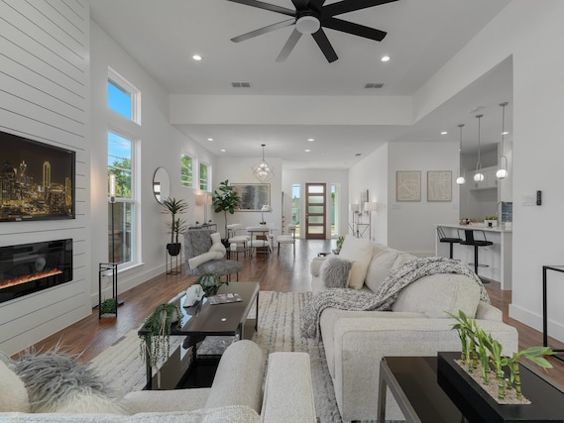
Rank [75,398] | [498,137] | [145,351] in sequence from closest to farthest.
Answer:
1. [75,398]
2. [145,351]
3. [498,137]

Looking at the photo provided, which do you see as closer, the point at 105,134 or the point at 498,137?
the point at 105,134

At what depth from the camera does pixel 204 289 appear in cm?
277

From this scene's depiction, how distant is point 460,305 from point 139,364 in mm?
2301

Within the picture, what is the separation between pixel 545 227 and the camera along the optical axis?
277 cm

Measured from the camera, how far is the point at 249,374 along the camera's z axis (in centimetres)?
103

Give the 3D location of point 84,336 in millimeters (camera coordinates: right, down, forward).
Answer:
(-1859, 1181, 2861)

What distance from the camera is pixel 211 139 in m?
7.26

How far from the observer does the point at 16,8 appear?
2516 mm

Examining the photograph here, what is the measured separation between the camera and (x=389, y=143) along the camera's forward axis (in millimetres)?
7370

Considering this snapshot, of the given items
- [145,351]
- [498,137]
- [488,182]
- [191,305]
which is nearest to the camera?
[145,351]

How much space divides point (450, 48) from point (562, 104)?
1.99 meters

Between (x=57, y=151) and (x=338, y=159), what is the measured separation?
845 centimetres

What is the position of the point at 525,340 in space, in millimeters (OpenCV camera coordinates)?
(2294, 1211, 2646)

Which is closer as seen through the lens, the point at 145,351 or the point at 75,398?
the point at 75,398

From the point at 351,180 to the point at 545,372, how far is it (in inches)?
407

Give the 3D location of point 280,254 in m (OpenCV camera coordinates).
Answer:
(-0.04, 1.15, 7.90)

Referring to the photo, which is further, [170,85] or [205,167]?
[205,167]

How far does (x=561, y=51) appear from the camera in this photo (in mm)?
2591

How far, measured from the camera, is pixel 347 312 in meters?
1.87

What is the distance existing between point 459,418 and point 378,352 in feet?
1.54

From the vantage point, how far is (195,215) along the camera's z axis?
771 cm

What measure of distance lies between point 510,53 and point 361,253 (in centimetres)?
285
